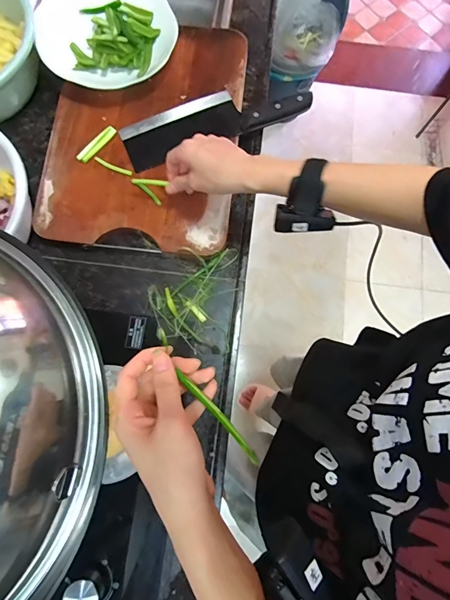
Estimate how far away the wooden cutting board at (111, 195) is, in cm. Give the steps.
Endpoints: (185, 27), (185, 253)
Physical span ≈ 34.9 cm
Span in the image = 253 - 27 = 226 px
Focal length ≈ 360 px
Depth = focal length × physical span / span in the image = 360 × 34.9 / 226 = 55.6 cm
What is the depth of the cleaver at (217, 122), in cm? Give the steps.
Endpoints: (127, 155), (310, 91)
Physical span ≈ 29.8 cm
Span in the image = √((310 - 127)² + (155 - 91)²) = 194 px
Depth = focal length × physical span / span in the image = 360 × 29.8 / 194 = 55.3 cm
